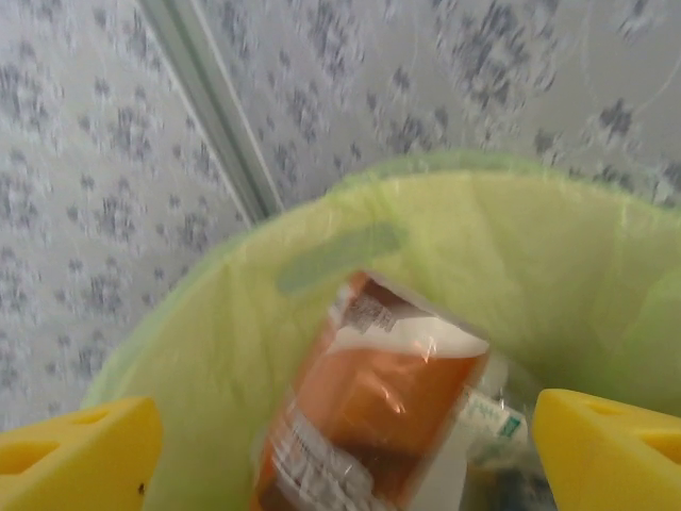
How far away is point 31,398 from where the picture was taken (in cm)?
43.6

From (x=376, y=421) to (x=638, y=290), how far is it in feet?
0.446

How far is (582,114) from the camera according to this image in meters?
0.176

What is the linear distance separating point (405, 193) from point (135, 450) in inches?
7.20

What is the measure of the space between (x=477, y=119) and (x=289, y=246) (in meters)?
0.121

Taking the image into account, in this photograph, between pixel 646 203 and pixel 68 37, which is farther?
pixel 68 37

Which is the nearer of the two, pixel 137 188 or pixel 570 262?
pixel 570 262

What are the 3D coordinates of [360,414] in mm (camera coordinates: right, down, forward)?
(7, 60, 156)

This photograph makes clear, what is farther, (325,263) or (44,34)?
(44,34)

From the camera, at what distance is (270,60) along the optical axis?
327 millimetres

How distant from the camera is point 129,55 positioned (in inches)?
14.57

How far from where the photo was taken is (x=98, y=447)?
0.073m

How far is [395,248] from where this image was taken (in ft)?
0.840

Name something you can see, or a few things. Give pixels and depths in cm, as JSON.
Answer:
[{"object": "orange-labelled bottle", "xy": [372, 415], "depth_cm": 15.6}]

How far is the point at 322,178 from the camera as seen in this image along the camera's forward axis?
388mm

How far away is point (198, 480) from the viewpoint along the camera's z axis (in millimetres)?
194

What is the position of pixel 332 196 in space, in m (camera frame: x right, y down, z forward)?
(-0.005, -0.033, 0.233)

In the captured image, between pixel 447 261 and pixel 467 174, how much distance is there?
6.1 cm
